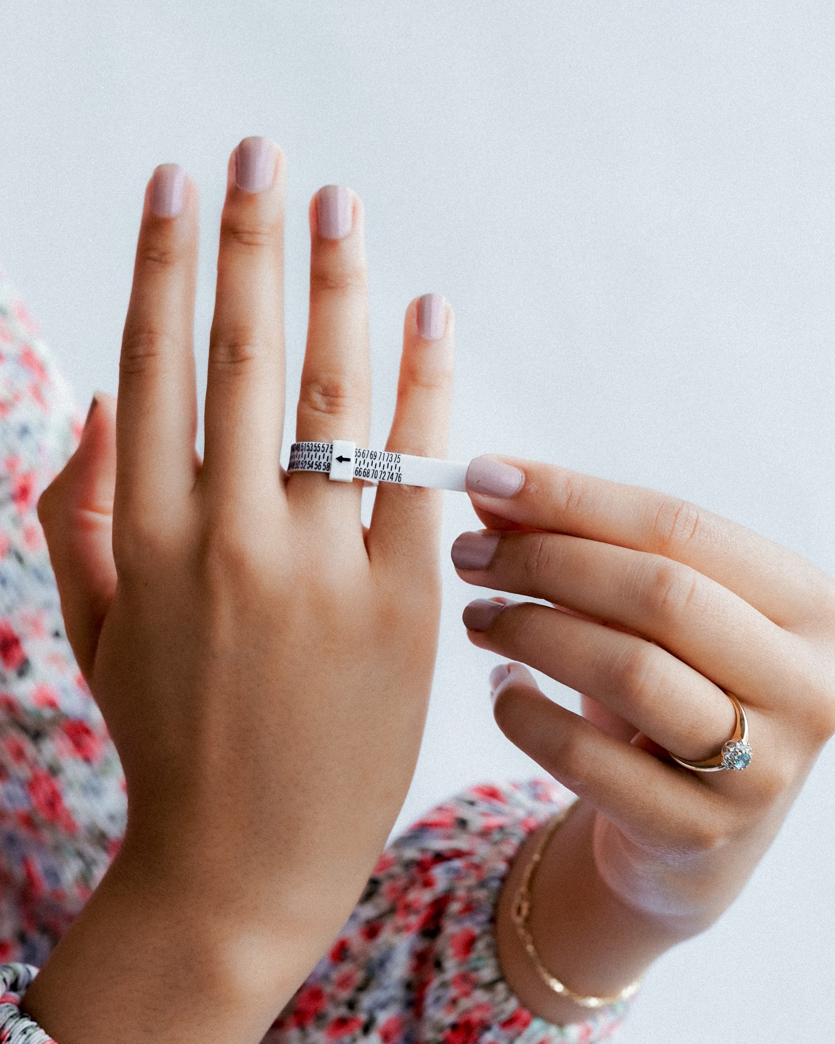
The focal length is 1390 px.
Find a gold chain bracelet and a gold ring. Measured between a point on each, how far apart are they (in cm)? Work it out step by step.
Gold chain bracelet: at (527, 936), depth ≈ 35.5 cm
Gold ring: at (730, 749), depth ≈ 28.0 cm
Gap in the image plane ≈ 7.0 cm
Depth gap = 35.5 - 28.0 = 7.5 cm
Straight-line distance = sqrt(gap in the image plane^2 + depth gap^2) = sqrt(7.0^2 + 7.5^2) = 10.3 cm
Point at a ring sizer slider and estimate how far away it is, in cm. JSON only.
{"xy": [375, 466], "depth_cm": 31.1}
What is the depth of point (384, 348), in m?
0.453
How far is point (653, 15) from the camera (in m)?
0.423
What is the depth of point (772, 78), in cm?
41.9
